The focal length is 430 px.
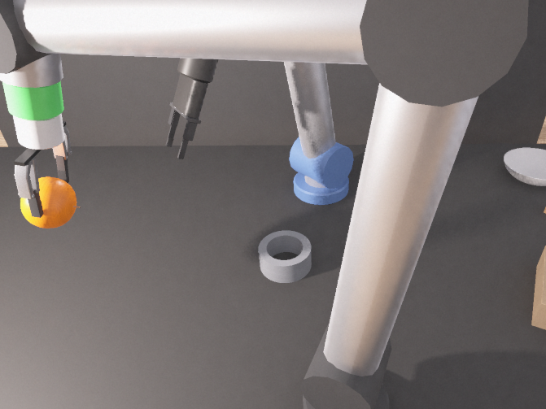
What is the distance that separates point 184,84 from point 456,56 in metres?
0.549

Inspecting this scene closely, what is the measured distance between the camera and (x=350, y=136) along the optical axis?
4.731 feet

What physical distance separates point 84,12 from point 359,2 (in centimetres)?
27.6

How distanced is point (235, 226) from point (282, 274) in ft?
0.730

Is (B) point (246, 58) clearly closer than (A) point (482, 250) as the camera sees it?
Yes

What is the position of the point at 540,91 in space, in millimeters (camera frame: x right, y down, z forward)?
(811, -342, 1289)

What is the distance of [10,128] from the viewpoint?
1.559 metres

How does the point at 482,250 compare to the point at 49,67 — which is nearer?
the point at 49,67

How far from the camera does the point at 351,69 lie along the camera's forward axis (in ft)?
4.293

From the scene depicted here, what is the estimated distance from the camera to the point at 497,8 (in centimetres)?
24.0

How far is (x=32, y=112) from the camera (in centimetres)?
55.7

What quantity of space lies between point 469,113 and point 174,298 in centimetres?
68.8

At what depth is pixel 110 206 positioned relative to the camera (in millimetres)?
1133

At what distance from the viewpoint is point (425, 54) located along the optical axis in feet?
0.885

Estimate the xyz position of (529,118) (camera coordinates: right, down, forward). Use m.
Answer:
(0.808, -0.271, 1.342)

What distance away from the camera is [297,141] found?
1.068 m

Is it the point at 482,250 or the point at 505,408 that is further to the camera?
the point at 482,250

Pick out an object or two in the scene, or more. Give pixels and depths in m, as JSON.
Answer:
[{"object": "bowl", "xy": [538, 166], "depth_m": 1.142}]
